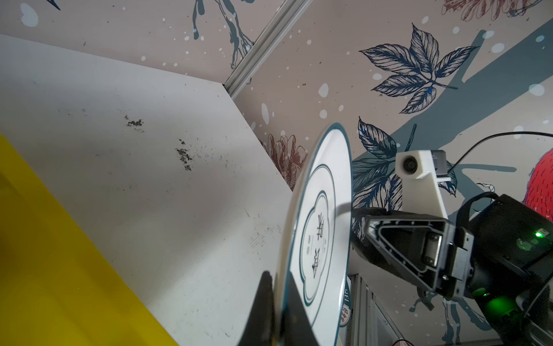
Judging by depth only, is the point at (176, 322) nearer to the viewer than the point at (287, 310)? Answer: No.
distance from the point at (265, 44) to the point at (463, 196) (cm)? Answer: Best guess: 64.7 centimetres.
If I'm looking through this camera, how far away is the point at (463, 196) (cm)? Answer: Its depth is about 46.1 centimetres.
Can you measure the point at (185, 200) to the point at (489, 165) (cm)? Answer: That's roughly 63.4 centimetres.
Looking at this photo, what's the depth of the point at (265, 44) (cm)? Answer: Looks like 59.3 centimetres.
Say the depth of the point at (489, 165). (Unit: cm) Answer: I'd say 42.8 centimetres.
Could you tell me how far apart the point at (176, 322) and the point at (287, 310) really are (cm)? Answer: Just about 23.6 centimetres.
